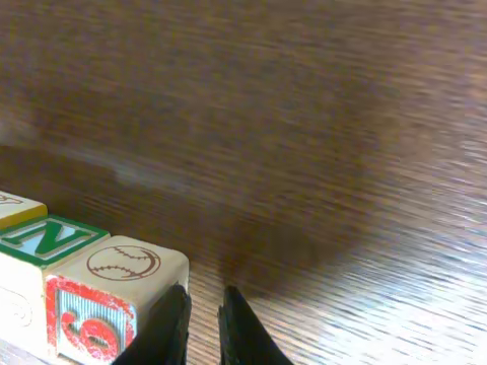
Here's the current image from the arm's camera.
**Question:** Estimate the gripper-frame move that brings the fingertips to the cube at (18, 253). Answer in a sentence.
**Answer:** I'd say 0.053m left, 0.013m up and 0.005m forward.

